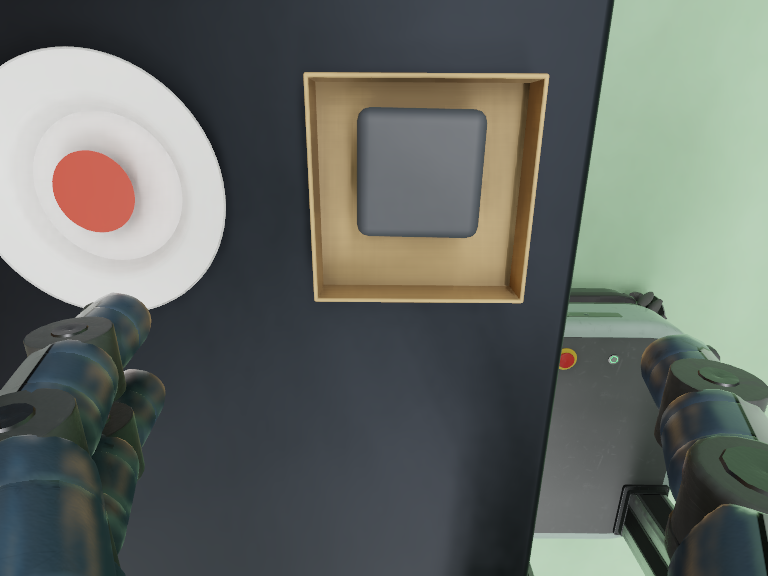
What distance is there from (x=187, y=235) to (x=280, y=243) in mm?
66

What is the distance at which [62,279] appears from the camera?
1.117 ft

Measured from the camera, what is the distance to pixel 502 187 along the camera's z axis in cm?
33.0

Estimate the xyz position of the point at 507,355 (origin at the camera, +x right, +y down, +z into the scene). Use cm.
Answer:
(10.3, 5.6, 38.1)

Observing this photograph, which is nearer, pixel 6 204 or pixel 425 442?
pixel 6 204

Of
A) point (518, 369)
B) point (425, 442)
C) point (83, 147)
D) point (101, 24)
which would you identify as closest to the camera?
point (101, 24)

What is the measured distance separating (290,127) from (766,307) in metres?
1.338

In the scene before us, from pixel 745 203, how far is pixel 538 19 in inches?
42.23

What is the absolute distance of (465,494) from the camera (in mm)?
430

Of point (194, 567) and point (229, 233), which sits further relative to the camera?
point (194, 567)

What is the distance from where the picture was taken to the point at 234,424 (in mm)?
406

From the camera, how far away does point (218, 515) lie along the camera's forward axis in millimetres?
441

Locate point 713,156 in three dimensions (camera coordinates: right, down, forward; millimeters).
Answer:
(745, -297, 1036)

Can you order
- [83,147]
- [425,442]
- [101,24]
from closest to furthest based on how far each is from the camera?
[101,24] < [83,147] < [425,442]

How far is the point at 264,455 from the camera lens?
0.417 metres

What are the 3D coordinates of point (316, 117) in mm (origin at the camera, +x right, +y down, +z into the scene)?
(-46, -117, 314)

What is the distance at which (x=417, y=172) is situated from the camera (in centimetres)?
28.3

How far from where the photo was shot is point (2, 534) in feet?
0.156

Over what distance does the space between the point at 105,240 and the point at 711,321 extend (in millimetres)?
1339

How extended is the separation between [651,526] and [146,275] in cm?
105.6

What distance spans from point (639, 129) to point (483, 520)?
0.942 meters

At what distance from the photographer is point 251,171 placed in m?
0.332

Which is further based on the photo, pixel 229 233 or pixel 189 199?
pixel 229 233
